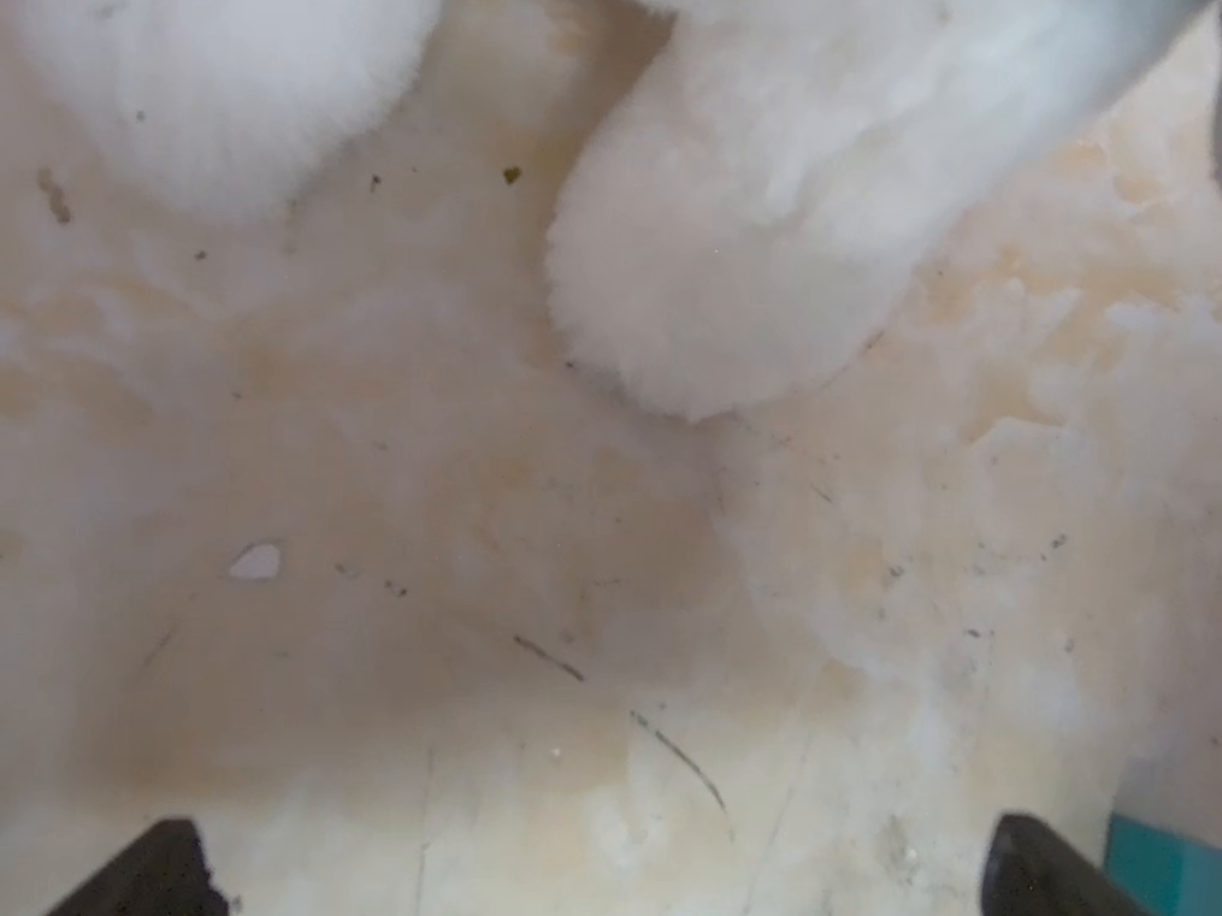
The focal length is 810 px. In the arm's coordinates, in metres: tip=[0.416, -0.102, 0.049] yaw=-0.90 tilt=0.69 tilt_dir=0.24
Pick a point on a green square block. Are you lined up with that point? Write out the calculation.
Green square block: pixel (1215, 894)
Going straight down, the gripper lands at: (512, 773)
Gap right in the image ≈ 0.134 m
Gap up in the image ≈ -0.029 m
Image right, in the arm's axes = (cos(yaw), sin(yaw)) = (cos(-0.90), sin(-0.90)) = (0.622, -0.783)
Image up, in the arm's axes = (-sin(yaw), cos(yaw)) = (0.783, 0.622)
Move = gap right · image right + gap up · image up = 0.134 · (0.622, -0.783) + (-0.029) · (0.783, 0.622) = (0.061, -0.123) m
Goal = tip + move = (0.416, -0.102) + (0.061, -0.123) = (0.477, -0.225) m
Distance to move = √(0.061² + (-0.123)²) = 0.137 m
Lined up (within 0.02 m)? 0.137 ≥ 0.02, so no
